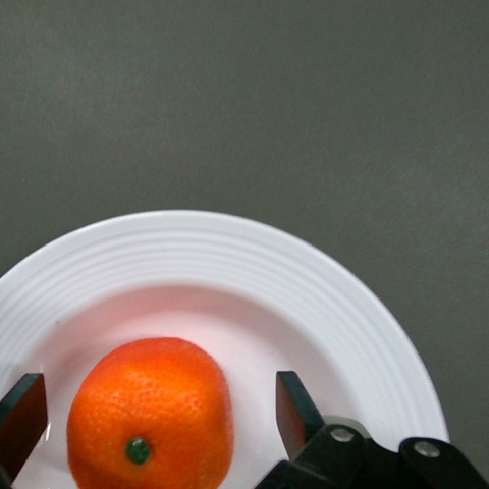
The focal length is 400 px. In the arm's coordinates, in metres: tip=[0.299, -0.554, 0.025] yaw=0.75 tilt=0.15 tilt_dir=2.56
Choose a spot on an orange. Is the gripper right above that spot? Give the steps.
Orange: at (151, 425)
Going straight down, the gripper lands at: (162, 398)
Gap right in the image ≈ -0.001 m
Gap up in the image ≈ 0.001 m
Image right, in the arm's axes = (cos(yaw), sin(yaw)) = (cos(0.75), sin(0.75)) = (0.732, 0.682)
Image up, in the arm's axes = (-sin(yaw), cos(yaw)) = (-0.682, 0.732)
Move = gap right × image right + gap up × image up = -0.001 × (0.732, 0.682) + 0.001 × (-0.682, 0.732) = (-0.001, 0.000) m
Goal = tip + move = (0.299, -0.554) + (-0.001, 0.000) = (0.298, -0.554) m
Length of the move = √((-0.001)² + 0.000²) = 0.001 m
Lined up (within 0.02 m)? 0.001 < 0.02, so yes
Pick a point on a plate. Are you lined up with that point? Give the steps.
Plate: at (230, 284)
Going straight down, the gripper lands at: (162, 398)
Gap right in the image ≈ 0.030 m
Gap up in the image ≈ 0.047 m
Image right, in the arm's axes = (cos(yaw), sin(yaw)) = (cos(0.75), sin(0.75)) = (0.732, 0.682)
Image up, in the arm's axes = (-sin(yaw), cos(yaw)) = (-0.682, 0.732)
Move = gap right × image right + gap up × image up = 0.030 × (0.732, 0.682) + 0.047 × (-0.682, 0.732) = (-0.010, 0.055) m
Goal = tip + move = (0.299, -0.554) + (-0.010, 0.055) = (0.289, -0.499) m
Length of the move = √((-0.010)² + 0.055²) = 0.056 m
Lined up (within 0.02 m)? 0.056 ≥ 0.02, so no
